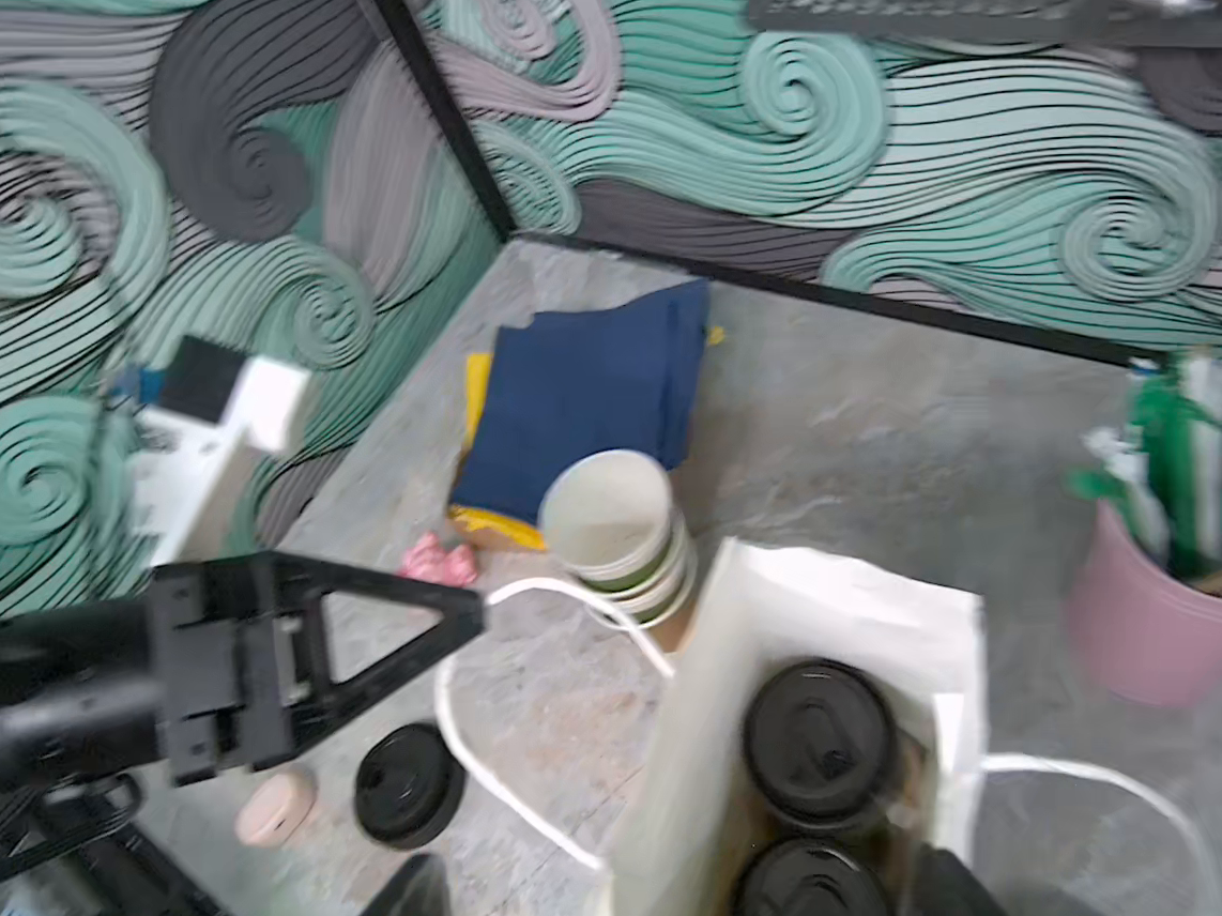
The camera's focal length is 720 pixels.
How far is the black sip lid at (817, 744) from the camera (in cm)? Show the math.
Real size ≈ 8.0 cm
Opposite edges: (760, 791), (878, 695)
Size in pixels = √((878 − 760)² + (791 − 695)²) = 152 px
Depth = focal length × real size ÷ size in pixels = 720 × 8.0 ÷ 152 = 37.9 cm
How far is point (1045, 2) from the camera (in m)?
0.357
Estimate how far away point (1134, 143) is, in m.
0.536
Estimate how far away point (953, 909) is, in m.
0.076
